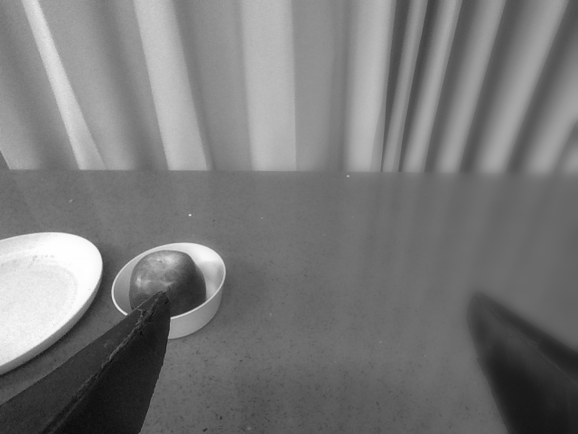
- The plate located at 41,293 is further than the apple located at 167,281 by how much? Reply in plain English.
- Relative to the apple located at 167,281, the plate located at 41,293 is further back by 7 centimetres.
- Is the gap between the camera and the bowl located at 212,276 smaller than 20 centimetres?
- no
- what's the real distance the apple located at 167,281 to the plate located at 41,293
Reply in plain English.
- In the real scene, the apple located at 167,281 and the plate located at 41,293 are separated by 19 centimetres, point to point.
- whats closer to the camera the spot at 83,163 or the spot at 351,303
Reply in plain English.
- Looking at the spot at 83,163 and the spot at 351,303, the camera sits closer to the spot at 351,303.
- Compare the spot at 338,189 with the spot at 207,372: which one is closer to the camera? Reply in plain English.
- The nearer to the camera, of the spot at 338,189 and the spot at 207,372, is the spot at 207,372.
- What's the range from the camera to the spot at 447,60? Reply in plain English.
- The spot at 447,60 has a depth from the camera of 56 centimetres.
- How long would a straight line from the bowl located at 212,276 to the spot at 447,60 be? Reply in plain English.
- Between the bowl located at 212,276 and the spot at 447,60, the distance is 49 centimetres.
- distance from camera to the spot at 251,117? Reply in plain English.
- The camera's distance to the spot at 251,117 comes out to 66 centimetres.
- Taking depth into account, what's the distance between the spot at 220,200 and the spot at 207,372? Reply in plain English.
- distance from the spot at 220,200 to the spot at 207,372 is roughly 33 centimetres
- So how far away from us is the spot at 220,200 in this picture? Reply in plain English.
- Along the camera's viewing axis, the spot at 220,200 is 62 centimetres out.
